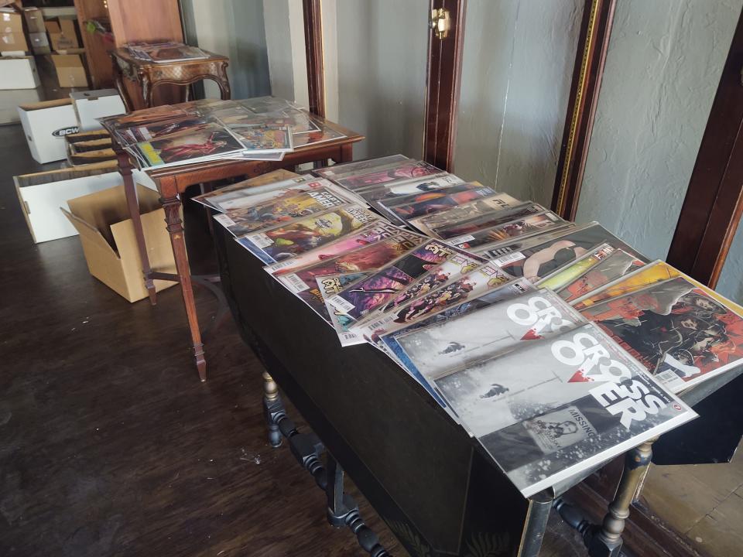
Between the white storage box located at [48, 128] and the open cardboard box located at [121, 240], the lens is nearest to the open cardboard box.
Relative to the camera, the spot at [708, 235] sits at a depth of 1.41 m.
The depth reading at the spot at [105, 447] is 1.98 m.
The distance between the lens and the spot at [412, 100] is 2.57 m.
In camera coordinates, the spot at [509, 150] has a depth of 2.15 m.
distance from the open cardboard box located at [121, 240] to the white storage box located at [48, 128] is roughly 1.54 m
